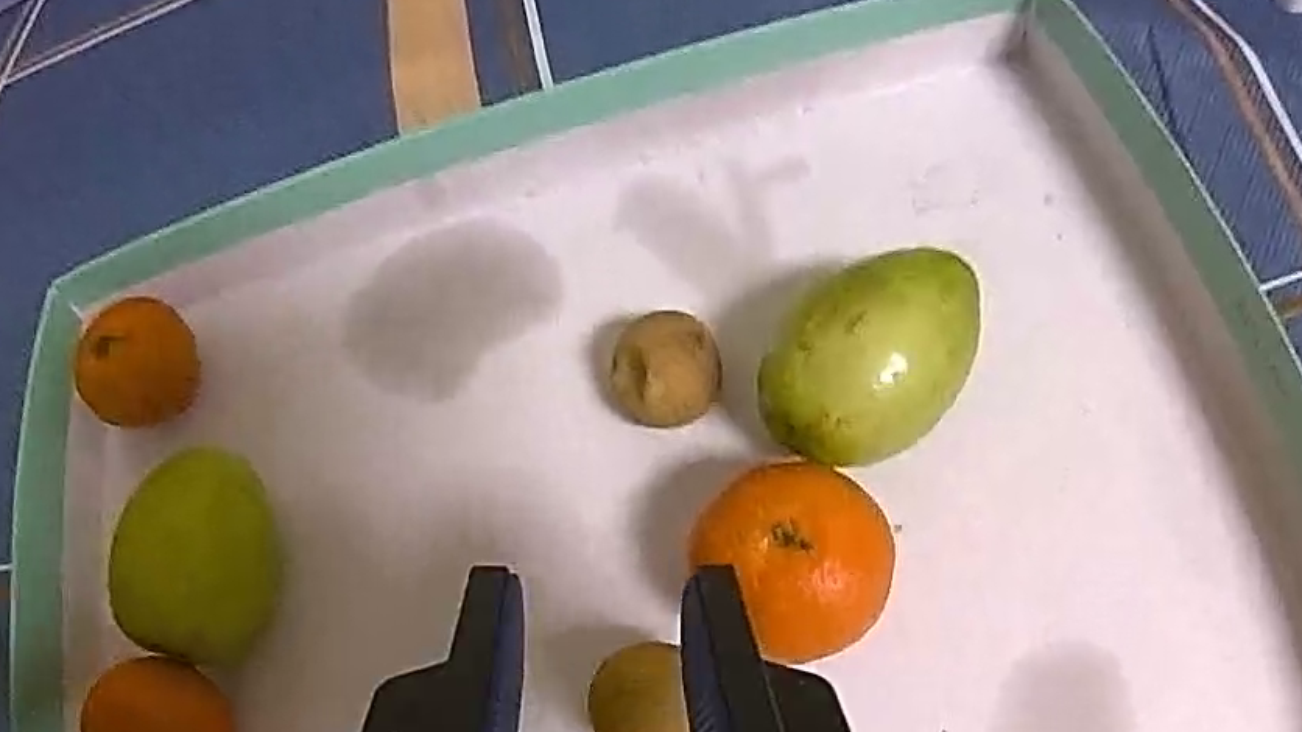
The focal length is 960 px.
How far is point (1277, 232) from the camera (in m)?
0.197
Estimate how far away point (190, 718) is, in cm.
18.2
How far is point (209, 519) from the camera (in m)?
0.192
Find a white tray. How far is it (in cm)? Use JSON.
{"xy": [1142, 603], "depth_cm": 16.9}
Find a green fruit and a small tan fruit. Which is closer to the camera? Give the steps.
Green fruit: pixel (866, 365), depth: about 17.3 cm
Small tan fruit: pixel (667, 371), depth: about 19.8 cm
Compare the depths: 17.3 < 19.8
Answer: green fruit
